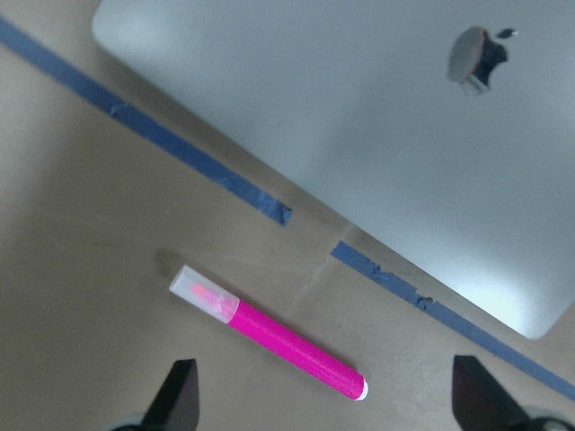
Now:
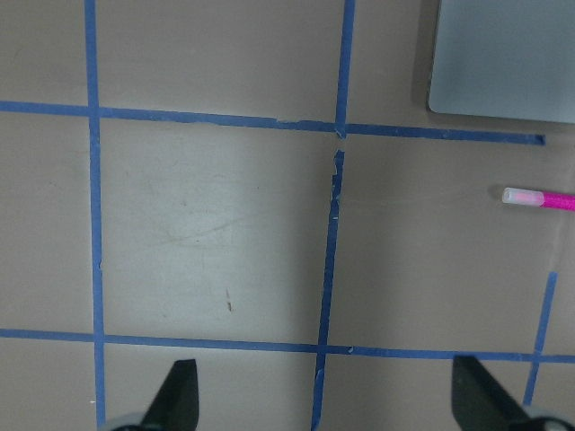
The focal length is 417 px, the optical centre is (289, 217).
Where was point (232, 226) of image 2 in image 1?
out of view
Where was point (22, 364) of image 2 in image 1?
out of view
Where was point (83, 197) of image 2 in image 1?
out of view
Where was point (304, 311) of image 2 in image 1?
out of view
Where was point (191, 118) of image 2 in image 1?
out of view
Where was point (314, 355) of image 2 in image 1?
out of view
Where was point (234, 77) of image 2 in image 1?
out of view
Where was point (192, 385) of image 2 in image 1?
on the gripper
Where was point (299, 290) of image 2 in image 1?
out of view
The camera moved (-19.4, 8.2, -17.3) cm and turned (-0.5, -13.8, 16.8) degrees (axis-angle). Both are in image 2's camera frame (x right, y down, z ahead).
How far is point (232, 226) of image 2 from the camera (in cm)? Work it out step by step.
Match in image 1: out of view, so can't triangulate
Estimated depth ≈ 42.9 cm
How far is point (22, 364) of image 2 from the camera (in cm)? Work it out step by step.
Match in image 1: out of view, so can't triangulate
Estimated depth ≈ 45.5 cm
